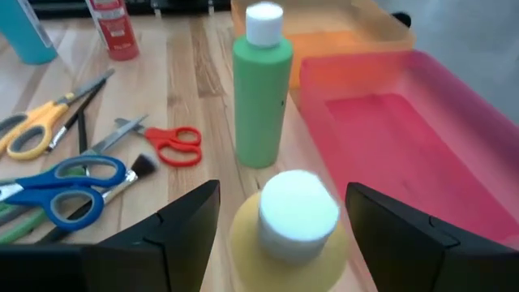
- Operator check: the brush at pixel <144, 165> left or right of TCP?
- Going by the photo, left.
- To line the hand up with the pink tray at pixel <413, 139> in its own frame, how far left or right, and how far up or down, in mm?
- To center the pink tray at pixel <413, 139> on the tool axis, the gripper moves 191 mm right and 54 mm down.
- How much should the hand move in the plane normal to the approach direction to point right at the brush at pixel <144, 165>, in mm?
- The sideways and vertical offset from the gripper's axis to the brush at pixel <144, 165> is 135 mm left and 60 mm down.
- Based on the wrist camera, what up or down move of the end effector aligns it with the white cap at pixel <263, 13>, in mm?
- Jog 80 mm up.
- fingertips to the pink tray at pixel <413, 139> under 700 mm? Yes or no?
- Yes
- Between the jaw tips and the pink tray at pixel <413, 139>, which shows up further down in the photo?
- The jaw tips are further down in the photo.
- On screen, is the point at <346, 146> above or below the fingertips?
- The point at <346, 146> appears above the fingertips in the frame.
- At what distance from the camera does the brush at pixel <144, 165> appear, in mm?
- The brush at pixel <144, 165> sits about 281 mm away.
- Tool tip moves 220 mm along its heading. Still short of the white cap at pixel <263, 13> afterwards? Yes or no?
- No
